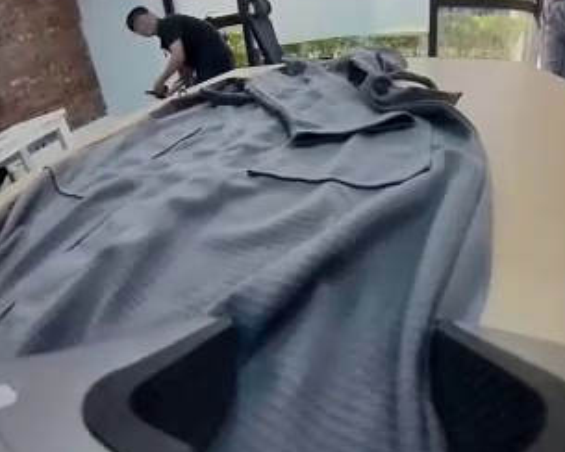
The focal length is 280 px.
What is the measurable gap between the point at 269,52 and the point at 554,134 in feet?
5.806

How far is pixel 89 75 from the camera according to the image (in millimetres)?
2804

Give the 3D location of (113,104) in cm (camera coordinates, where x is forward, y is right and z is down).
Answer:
(307.5, -212.6, -141.4)

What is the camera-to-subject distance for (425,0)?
5.230 feet

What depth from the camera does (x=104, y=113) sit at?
10.281 feet

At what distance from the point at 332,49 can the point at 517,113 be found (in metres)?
2.379

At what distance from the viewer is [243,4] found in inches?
83.45

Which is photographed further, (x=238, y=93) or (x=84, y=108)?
(x=84, y=108)

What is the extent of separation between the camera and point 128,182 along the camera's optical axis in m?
0.228

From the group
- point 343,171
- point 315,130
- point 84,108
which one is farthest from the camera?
point 84,108

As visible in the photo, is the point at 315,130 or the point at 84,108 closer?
the point at 315,130

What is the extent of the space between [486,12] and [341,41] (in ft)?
4.137

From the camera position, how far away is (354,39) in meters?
2.032

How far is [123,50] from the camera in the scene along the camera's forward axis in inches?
100.75

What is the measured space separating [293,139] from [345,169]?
66 mm

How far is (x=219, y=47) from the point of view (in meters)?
1.652

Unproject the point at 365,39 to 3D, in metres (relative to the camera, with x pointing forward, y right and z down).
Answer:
(1.998, 0.674, -1.601)

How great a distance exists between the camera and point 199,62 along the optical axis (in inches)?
65.64

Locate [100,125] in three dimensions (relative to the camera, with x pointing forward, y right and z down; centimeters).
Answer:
(311.9, -229.3, -117.2)

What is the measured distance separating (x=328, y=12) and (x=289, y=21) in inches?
14.57

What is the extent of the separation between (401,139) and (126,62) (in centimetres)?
350.0

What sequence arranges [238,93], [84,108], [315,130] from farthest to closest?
[84,108] → [238,93] → [315,130]
